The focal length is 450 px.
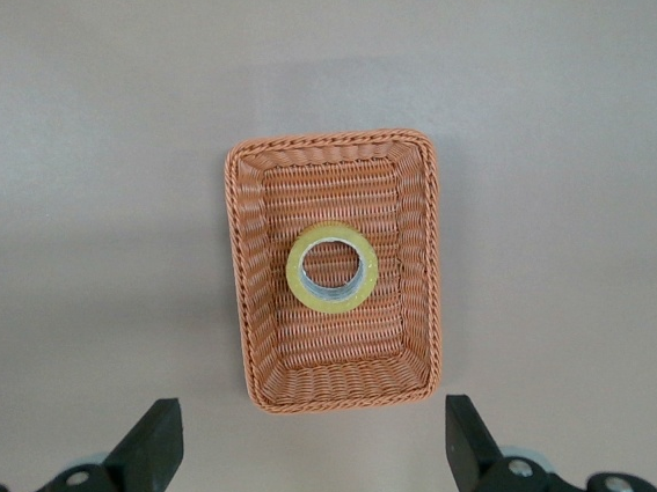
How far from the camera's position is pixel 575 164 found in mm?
578

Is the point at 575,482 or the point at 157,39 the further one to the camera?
the point at 575,482

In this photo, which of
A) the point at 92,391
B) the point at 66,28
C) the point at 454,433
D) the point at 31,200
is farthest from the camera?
the point at 92,391

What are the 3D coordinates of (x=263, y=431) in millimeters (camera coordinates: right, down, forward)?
(-91, 262, 638)

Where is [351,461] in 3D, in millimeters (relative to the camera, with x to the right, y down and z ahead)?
(34, 311, 646)

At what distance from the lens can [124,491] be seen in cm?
11.4

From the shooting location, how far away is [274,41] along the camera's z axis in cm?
54.9

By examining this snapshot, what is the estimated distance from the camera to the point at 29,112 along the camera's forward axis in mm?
562

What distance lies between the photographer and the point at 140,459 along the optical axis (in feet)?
0.40

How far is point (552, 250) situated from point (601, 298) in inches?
4.05

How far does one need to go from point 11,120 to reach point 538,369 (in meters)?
0.77

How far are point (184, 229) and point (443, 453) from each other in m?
0.48

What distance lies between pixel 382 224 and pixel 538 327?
10.42 inches

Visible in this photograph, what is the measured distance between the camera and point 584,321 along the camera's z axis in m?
0.61

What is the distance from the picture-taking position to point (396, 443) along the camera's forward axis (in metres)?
0.64

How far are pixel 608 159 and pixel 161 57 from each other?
588 mm

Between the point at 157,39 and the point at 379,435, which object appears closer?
the point at 157,39

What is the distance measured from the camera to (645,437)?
64.6 centimetres

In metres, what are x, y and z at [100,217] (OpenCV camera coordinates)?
(-0.295, -0.038, 0.586)

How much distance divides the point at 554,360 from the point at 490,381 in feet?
0.31

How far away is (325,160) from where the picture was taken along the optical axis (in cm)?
56.1

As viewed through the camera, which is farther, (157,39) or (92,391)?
(92,391)

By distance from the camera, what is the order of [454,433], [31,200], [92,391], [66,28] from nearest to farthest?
[454,433]
[66,28]
[31,200]
[92,391]
